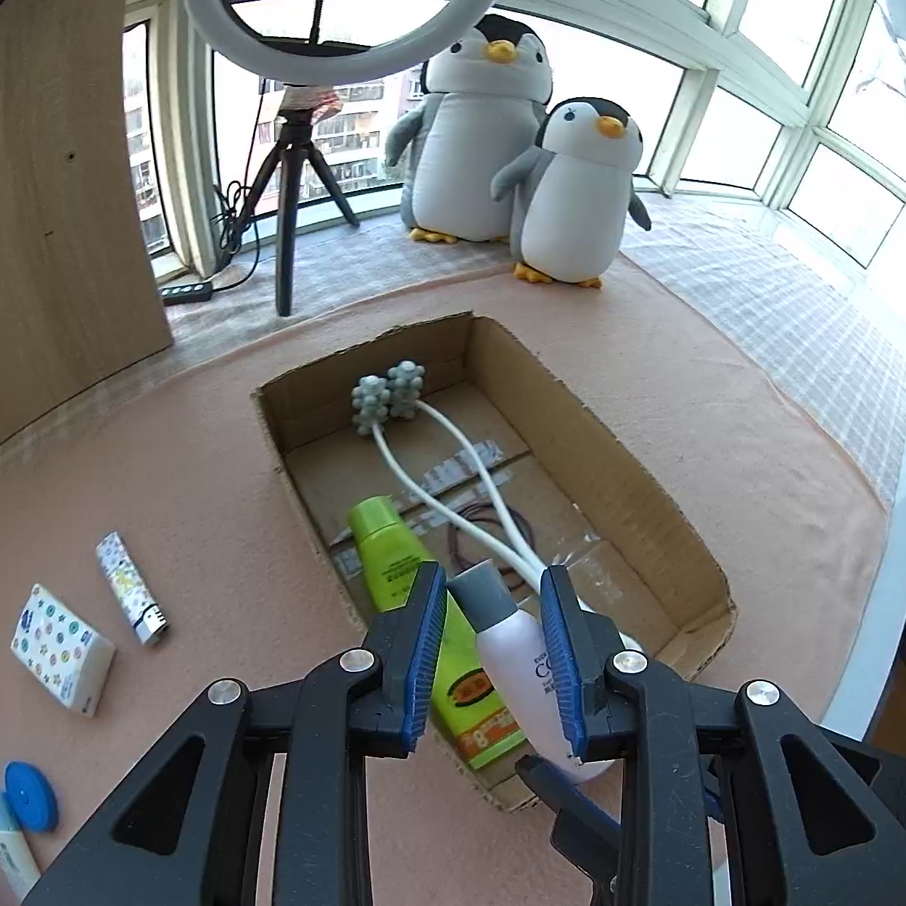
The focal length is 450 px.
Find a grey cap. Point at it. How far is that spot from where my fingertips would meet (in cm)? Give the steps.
Where the fingertips would meet: pixel (491, 573), depth: about 13.1 cm
Grey cap: pixel (480, 590), depth: about 11.9 cm
Forward = object depth - fingertip depth = 11.9 - 13.1 = -1.2 cm
Right of the fingertips: about -0.3 cm
Down from the fingertips: about 0.2 cm
Straight-line distance = sqrt(forward^2 + right^2 + down^2) = sqrt((-1.2)^2 + (-0.3)^2 + 0.2^2) = 1.3 cm
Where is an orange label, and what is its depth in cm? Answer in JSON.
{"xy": [500, 724], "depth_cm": 20.0}
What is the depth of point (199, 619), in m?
0.209
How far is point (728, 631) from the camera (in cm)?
19.4
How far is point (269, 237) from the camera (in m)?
0.430
